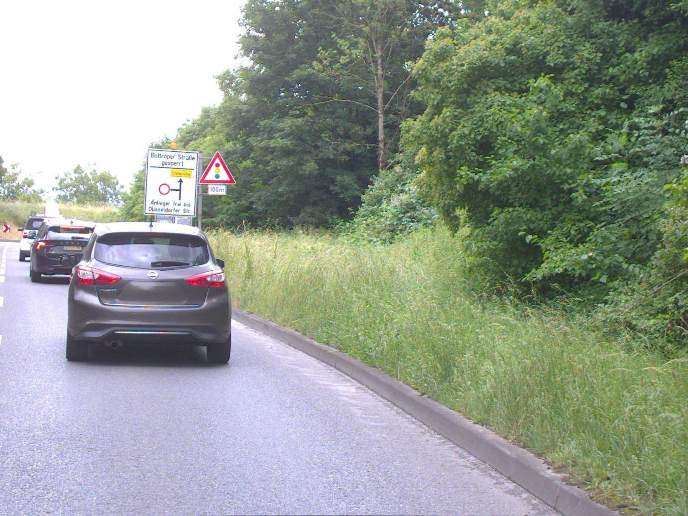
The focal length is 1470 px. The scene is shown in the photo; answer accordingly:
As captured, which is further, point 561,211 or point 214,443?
point 561,211

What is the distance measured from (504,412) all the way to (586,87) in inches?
316

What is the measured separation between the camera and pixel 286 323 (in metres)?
20.7

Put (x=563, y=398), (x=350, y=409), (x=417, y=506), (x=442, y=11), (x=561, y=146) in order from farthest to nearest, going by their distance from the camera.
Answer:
(x=442, y=11) → (x=561, y=146) → (x=350, y=409) → (x=563, y=398) → (x=417, y=506)

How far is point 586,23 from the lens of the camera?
1799 cm

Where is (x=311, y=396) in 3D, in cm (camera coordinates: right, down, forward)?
(-29, 125, 1339)

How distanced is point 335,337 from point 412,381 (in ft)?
14.2

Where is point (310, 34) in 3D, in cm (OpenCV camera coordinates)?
(-129, -856, 5685)

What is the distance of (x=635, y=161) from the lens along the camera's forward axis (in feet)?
56.6

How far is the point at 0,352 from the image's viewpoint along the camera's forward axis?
55.0 feet

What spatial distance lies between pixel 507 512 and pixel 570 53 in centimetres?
1047

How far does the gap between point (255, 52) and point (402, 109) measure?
6.61m

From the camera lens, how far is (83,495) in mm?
8329

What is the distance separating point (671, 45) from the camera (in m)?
17.4

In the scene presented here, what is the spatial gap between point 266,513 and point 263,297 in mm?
15577

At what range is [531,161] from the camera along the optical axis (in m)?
17.0

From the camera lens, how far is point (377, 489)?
8763 mm

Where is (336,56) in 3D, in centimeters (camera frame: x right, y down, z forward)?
(-23, -670, 4937)

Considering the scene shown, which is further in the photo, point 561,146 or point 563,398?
point 561,146

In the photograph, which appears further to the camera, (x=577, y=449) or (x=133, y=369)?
(x=133, y=369)

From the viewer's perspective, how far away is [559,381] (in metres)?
9.64

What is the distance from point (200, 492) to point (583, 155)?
30.5 feet

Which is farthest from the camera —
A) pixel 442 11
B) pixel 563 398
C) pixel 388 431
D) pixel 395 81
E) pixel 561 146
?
pixel 442 11
